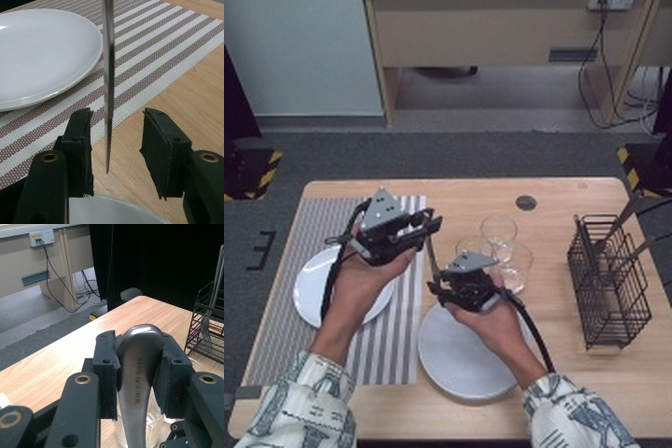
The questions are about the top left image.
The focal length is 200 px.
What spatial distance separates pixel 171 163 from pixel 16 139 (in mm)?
142

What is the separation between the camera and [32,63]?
0.765 feet

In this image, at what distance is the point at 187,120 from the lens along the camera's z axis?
18.6cm

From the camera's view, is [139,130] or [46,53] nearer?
[139,130]

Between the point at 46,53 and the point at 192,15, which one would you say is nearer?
the point at 46,53

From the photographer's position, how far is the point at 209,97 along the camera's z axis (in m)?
0.205

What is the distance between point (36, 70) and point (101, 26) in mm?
128

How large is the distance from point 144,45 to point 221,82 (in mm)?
103

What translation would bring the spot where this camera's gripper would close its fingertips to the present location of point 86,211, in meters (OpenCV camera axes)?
(-0.017, 0.051, 0.003)

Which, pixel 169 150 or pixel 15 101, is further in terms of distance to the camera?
pixel 15 101

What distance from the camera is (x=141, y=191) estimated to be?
0.145m

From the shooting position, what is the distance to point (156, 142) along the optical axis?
0.087 meters

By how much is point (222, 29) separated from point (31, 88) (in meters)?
0.268

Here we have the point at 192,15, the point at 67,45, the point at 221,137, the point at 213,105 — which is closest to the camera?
the point at 221,137

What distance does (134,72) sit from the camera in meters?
0.230

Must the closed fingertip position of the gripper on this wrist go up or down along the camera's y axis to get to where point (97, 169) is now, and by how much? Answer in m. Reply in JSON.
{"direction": "down", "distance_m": 0.038}

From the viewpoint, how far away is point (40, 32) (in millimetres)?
277

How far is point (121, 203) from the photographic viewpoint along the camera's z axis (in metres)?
0.117

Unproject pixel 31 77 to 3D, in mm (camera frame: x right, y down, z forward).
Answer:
(-89, -37, 217)

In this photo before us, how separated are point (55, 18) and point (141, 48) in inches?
5.20

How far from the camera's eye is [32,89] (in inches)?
8.09

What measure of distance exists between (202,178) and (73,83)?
150 mm

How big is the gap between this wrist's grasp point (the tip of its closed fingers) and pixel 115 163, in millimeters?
57

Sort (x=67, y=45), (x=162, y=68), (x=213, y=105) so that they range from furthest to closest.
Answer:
(x=67, y=45)
(x=162, y=68)
(x=213, y=105)

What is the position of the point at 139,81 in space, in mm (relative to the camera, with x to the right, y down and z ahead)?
(29, -33, 220)

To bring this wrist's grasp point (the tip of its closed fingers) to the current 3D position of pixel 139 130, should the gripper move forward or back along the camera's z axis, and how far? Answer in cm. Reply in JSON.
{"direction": "forward", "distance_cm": 6.7}

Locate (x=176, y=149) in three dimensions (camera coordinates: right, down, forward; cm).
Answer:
(2.3, 1.4, 7.4)
